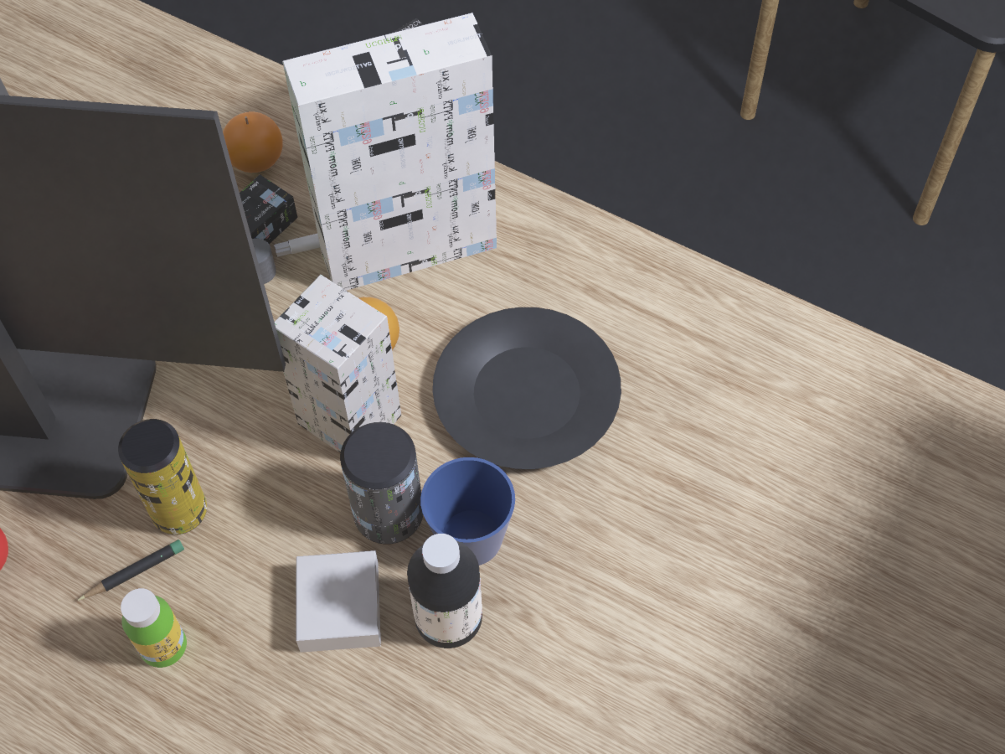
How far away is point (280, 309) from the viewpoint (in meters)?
1.460

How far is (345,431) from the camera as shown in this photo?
1317 mm

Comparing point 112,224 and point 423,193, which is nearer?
point 112,224

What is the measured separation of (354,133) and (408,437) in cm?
27.8

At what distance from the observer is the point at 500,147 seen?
264.1cm

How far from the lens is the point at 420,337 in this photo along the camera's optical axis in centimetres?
144.1

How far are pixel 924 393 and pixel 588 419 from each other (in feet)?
1.095

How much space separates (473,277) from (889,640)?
21.51 inches

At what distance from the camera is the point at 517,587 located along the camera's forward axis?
1299 millimetres

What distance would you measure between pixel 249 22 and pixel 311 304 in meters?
1.722

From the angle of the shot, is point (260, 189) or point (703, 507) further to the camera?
point (260, 189)

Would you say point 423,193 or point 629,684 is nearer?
point 629,684

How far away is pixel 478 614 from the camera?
1250 mm

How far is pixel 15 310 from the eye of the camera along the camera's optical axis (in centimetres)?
122.5

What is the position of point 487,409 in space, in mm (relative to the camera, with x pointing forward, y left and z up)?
(1392, 15, -32)

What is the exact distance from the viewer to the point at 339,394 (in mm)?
1256

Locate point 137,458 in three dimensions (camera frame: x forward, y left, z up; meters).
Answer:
(1.221, 0.313, -0.070)

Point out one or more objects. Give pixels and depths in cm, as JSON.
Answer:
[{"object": "bottle", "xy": [152, 628], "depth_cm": 120.3}]
